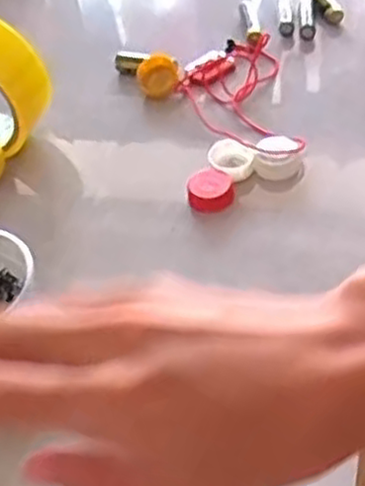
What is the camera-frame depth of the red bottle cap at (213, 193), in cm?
47.4
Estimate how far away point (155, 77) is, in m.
0.541
